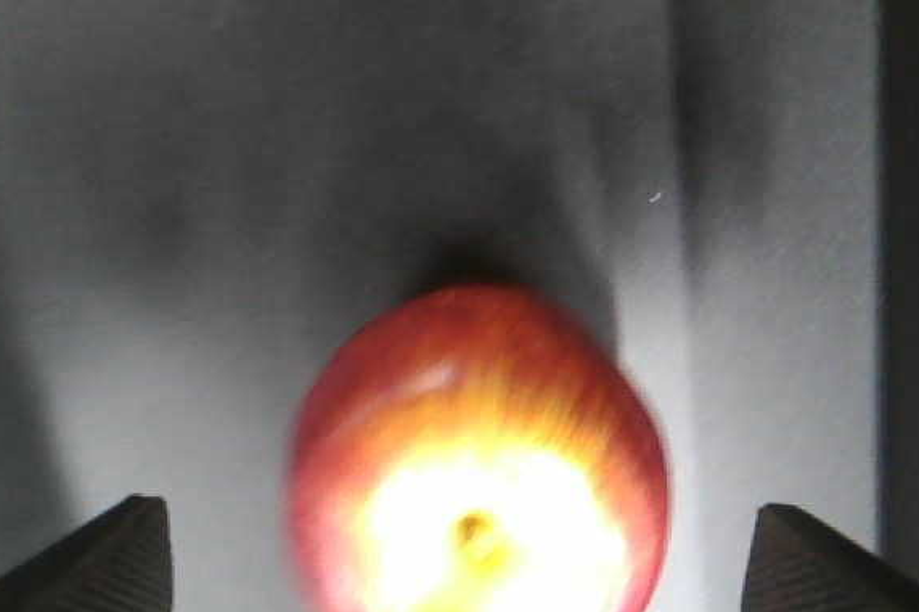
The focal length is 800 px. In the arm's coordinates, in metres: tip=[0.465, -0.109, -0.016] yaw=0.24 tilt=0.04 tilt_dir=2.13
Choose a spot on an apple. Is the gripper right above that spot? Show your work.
Apple: at (476, 493)
Going straight down, the gripper lands at: (469, 500)
Gap right in the image ≈ 0.000 m
Gap up in the image ≈ 0.002 m
Image right, in the arm's axes = (cos(yaw), sin(yaw)) = (cos(0.24), sin(0.24)) = (0.971, 0.238)
Image up, in the arm's axes = (-sin(yaw), cos(yaw)) = (-0.238, 0.971)
Move = gap right · image right + gap up · image up = 0.000 · (0.971, 0.238) + 0.002 · (-0.238, 0.971) = (0.000, 0.002) m
Goal = tip + move = (0.465, -0.109) + (0.000, 0.002) = (0.465, -0.107) m
Length of the move = √(0.000² + 0.002²) = 0.002 m
Lined up (within 0.02 m)? 0.002 < 0.02, so yes
